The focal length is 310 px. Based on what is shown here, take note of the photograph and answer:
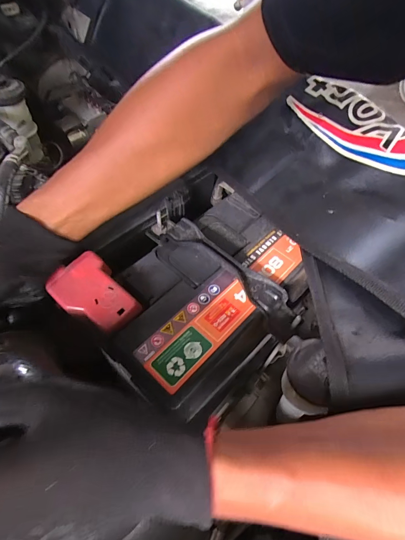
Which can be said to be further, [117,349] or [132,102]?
[117,349]

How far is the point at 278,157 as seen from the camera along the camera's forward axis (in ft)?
1.391

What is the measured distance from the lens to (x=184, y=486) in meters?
0.169

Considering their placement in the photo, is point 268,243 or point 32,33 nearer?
point 268,243

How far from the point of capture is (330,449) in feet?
0.605

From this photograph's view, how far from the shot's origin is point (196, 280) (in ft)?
1.154

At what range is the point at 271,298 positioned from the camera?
13.26 inches

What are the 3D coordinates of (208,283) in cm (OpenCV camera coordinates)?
(0.7, 1.5, 35.1)

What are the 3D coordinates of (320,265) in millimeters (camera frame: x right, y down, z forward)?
(127, -5, 335)

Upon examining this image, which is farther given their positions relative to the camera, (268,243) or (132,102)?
(268,243)

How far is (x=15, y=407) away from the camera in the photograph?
0.596 feet

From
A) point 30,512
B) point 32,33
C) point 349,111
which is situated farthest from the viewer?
point 32,33

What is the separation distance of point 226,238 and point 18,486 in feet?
0.989

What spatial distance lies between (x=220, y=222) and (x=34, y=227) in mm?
217

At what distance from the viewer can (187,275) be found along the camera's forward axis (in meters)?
0.355

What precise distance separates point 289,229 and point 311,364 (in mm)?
181

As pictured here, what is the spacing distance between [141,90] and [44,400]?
253 millimetres

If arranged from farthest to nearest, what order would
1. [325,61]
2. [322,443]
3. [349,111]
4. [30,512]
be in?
[349,111] > [325,61] > [322,443] > [30,512]

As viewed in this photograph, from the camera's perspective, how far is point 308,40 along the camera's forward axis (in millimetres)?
222

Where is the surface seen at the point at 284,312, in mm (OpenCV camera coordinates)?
(95, 49, 358)

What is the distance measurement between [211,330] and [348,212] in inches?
8.53

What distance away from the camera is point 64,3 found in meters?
0.524

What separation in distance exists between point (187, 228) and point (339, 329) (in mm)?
208
